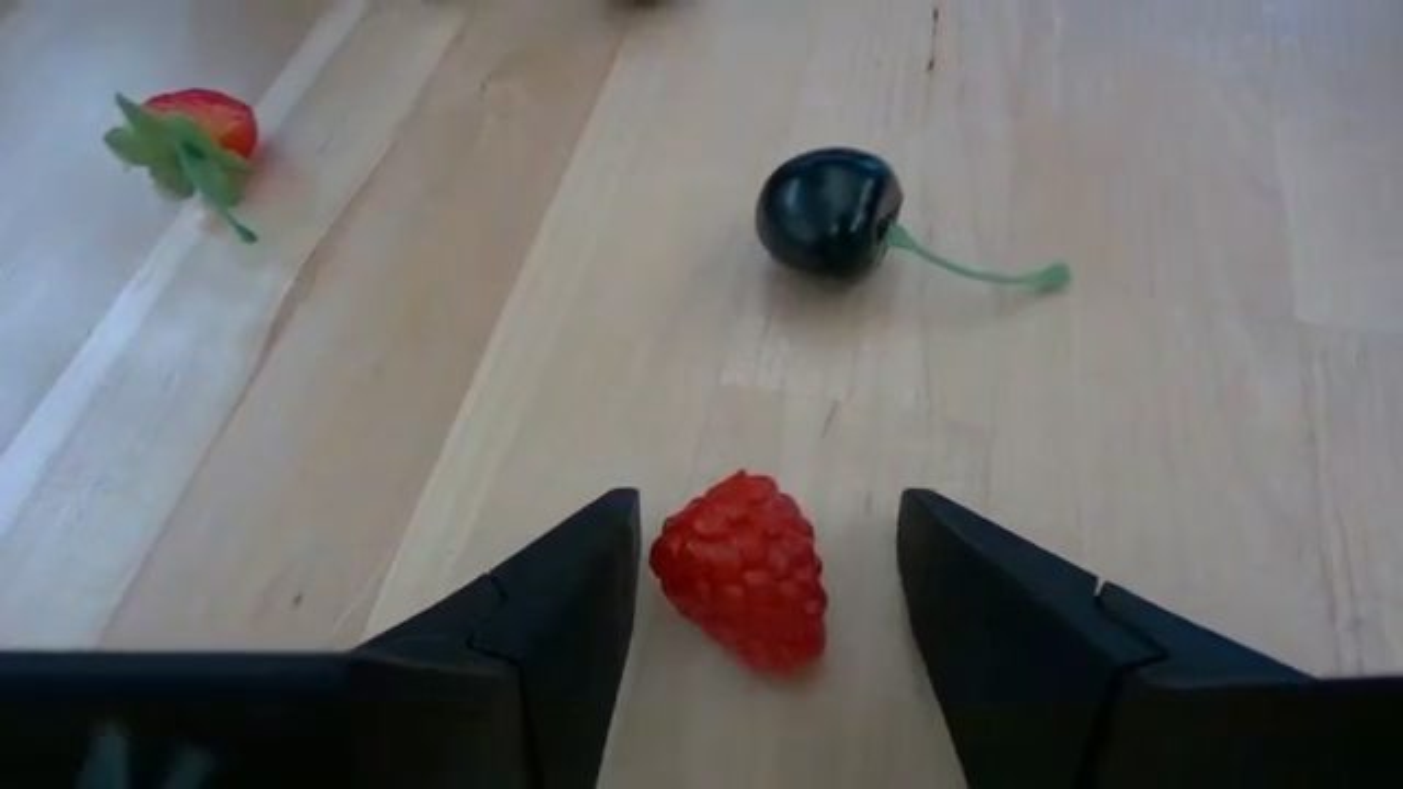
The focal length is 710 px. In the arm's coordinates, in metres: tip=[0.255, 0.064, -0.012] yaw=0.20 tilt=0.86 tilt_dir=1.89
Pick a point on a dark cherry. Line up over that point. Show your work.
Dark cherry: at (829, 213)
Going straight down, the gripper lands at: (773, 525)
Error right in the picture ~ 0.013 m
Error up in the picture ~ 0.048 m
Picture right, in the arm's axes = (cos(yaw), sin(yaw)) = (cos(0.20), sin(0.20)) = (0.980, 0.199)
Picture up, in the arm's axes = (-sin(yaw), cos(yaw)) = (-0.199, 0.980)
Move = error right * picture right + error up * picture up = 0.013 * (0.980, 0.199) + 0.048 * (-0.199, 0.980) = (0.003, 0.050) m
New position = tip + move = (0.255, 0.064) + (0.003, 0.050) = (0.258, 0.114) m
Length of the move = sqrt(0.003**2 + 0.050**2) = 0.050 m
Lined up before moving (within 0.02 m)? 0.050 >= 0.02, so no
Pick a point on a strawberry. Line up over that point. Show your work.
Strawberry: at (196, 126)
Going straight down, the gripper lands at: (773, 525)
Error right in the picture ~ -0.121 m
Error up in the picture ~ 0.093 m
Picture right, in the arm's axes = (cos(yaw), sin(yaw)) = (cos(0.20), sin(0.20)) = (0.980, 0.199)
Picture up, in the arm's axes = (-sin(yaw), cos(yaw)) = (-0.199, 0.980)
Move = error right * picture right + error up * picture up = -0.121 * (0.980, 0.199) + 0.093 * (-0.199, 0.980) = (-0.137, 0.067) m
New position = tip + move = (0.255, 0.064) + (-0.137, 0.067) = (0.118, 0.131) m
Length of the move = sqrt((-0.137)**2 + 0.067**2) = 0.153 m
Lined up before moving (within 0.02 m)? 0.153 >= 0.02, so no
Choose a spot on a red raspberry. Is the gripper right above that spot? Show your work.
Red raspberry: at (746, 568)
Going straight down, the gripper lands at: (773, 525)
Error right in the picture ~ -0.003 m
Error up in the picture ~ -0.010 m
Picture right, in the arm's axes = (cos(yaw), sin(yaw)) = (cos(0.20), sin(0.20)) = (0.980, 0.199)
Picture up, in the arm's axes = (-sin(yaw), cos(yaw)) = (-0.199, 0.980)
Move = error right * picture right + error up * picture up = -0.003 * (0.980, 0.199) + (-0.010) * (-0.199, 0.980) = (-0.001, -0.010) m
New position = tip + move = (0.255, 0.064) + (-0.001, -0.010) = (0.254, 0.054) m
Length of the move = sqrt((-0.001)**2 + (-0.010)**2) = 0.010 m
Lined up (within 0.02 m)? 0.010 < 0.02, so yes
